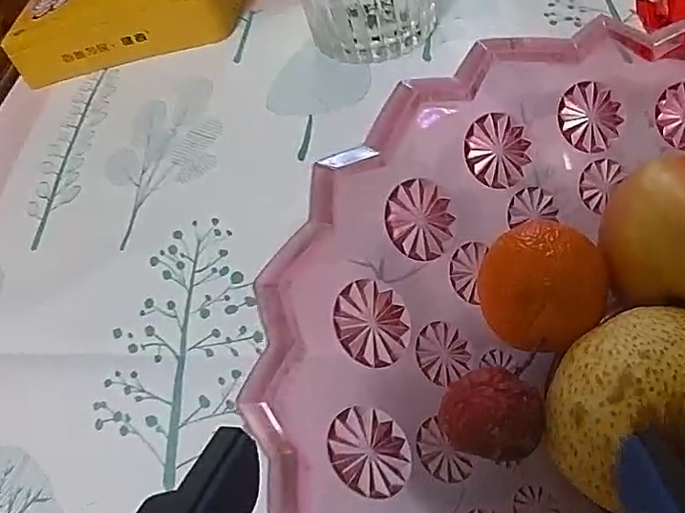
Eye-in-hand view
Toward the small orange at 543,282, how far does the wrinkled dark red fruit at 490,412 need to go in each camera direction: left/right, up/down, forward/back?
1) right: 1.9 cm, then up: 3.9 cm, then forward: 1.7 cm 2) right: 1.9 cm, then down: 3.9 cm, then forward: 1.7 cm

1

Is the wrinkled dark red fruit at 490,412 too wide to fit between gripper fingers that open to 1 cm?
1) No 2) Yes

2

